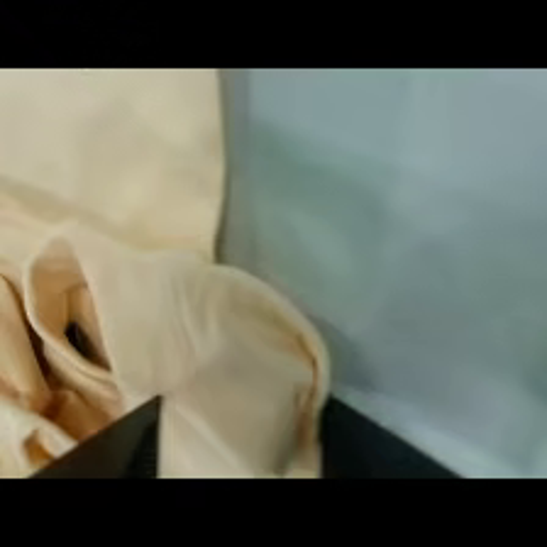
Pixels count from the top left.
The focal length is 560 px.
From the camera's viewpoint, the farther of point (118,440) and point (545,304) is point (118,440).
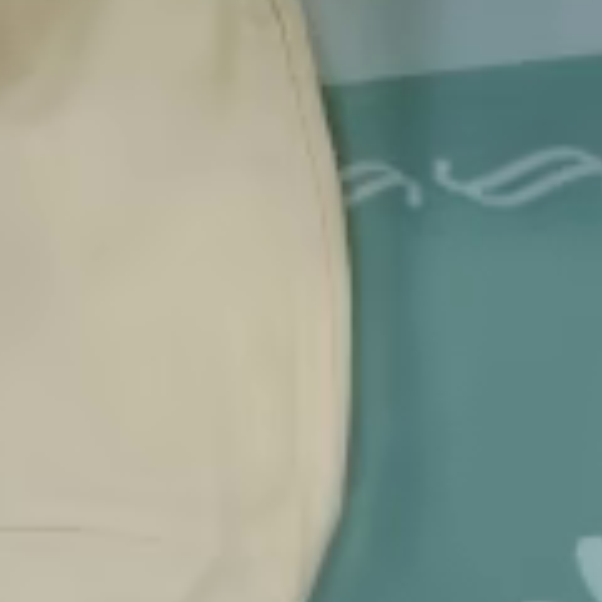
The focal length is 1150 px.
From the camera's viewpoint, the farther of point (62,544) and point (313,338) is point (62,544).
